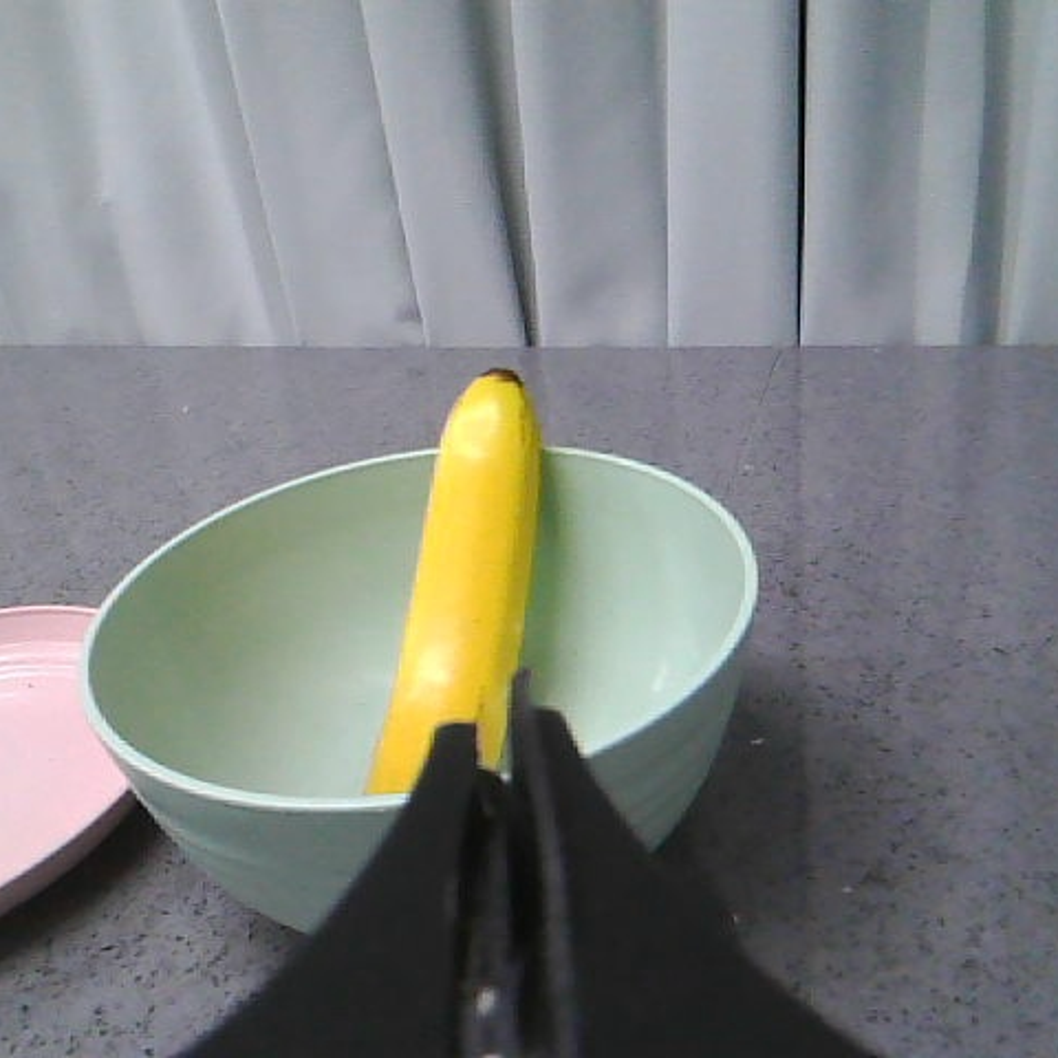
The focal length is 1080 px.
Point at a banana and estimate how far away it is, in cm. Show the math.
Pixel: (461, 638)
Edges: (416, 576), (526, 599)
Span in the image = √((526 - 416)² + (599 - 576)²) = 112 px
Real span ≈ 3.8 cm
Distance = focal length · real span / span in the image = 1080 · 3.8 / 112 = 36.6 cm
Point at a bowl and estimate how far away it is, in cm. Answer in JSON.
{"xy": [241, 651], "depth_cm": 38.6}
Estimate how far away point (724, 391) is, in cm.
69.6
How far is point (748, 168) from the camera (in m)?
0.708
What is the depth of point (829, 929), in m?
0.314
